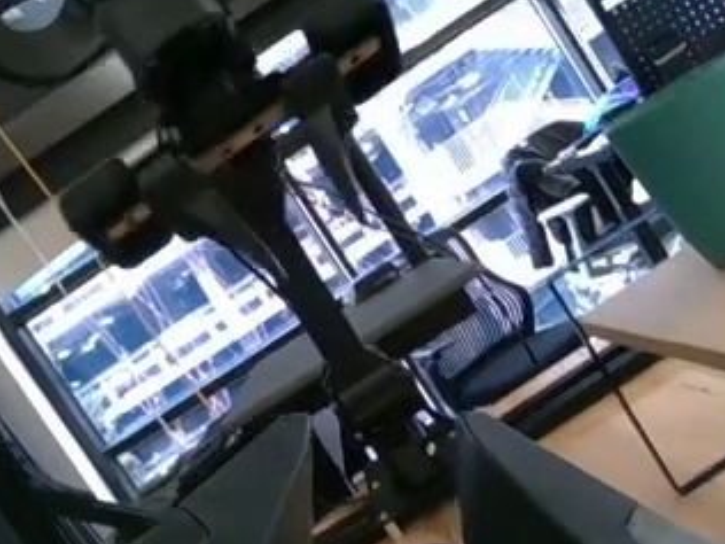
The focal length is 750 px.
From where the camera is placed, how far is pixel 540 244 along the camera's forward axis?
3653mm

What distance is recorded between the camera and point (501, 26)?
3754 millimetres

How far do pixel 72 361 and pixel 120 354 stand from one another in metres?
0.246

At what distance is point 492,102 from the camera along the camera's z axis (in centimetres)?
374.9

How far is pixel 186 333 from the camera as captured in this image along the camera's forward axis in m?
3.645

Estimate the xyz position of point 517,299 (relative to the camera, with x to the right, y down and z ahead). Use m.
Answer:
(0.639, 0.119, 3.138)

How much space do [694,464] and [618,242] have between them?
2.945 m

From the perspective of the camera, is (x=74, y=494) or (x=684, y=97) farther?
(x=74, y=494)

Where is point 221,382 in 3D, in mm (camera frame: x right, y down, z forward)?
(-710, 553, 3659)

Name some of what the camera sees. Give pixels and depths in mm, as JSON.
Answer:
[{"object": "green cup", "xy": [714, 154], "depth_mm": 416}]

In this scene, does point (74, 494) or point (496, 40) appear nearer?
point (74, 494)

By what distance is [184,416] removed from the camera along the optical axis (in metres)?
3.645

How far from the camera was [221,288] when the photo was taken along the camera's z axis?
11.990ft

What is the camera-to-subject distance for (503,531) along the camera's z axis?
0.084m

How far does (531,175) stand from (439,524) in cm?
310.3

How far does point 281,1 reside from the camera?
11.915ft

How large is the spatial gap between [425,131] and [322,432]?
282.4cm

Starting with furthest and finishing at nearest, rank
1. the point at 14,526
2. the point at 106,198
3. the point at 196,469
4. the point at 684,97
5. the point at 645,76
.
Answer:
the point at 645,76, the point at 196,469, the point at 14,526, the point at 684,97, the point at 106,198
